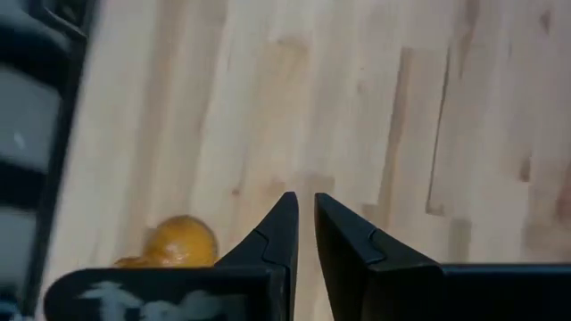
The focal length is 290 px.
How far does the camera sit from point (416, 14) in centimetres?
28.3

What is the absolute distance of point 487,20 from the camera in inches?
10.90

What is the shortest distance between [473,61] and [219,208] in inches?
11.18

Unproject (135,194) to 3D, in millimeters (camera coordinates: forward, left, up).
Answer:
(293, 150, -35)

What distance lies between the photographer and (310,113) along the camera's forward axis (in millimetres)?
285

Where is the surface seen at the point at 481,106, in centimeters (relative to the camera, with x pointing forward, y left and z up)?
(27.3, -18.7, 5.1)

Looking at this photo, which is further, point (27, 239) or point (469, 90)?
point (27, 239)

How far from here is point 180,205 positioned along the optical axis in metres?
0.29

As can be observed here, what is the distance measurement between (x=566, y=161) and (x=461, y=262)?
13.3cm

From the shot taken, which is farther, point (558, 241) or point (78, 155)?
point (78, 155)

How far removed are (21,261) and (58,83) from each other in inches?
7.58

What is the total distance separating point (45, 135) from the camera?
0.31 meters

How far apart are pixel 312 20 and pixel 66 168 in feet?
0.97

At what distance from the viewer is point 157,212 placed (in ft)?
0.95

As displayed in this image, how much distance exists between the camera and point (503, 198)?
0.27m

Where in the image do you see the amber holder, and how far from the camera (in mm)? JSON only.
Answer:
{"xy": [177, 242], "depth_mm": 252}

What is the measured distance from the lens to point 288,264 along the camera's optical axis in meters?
0.06
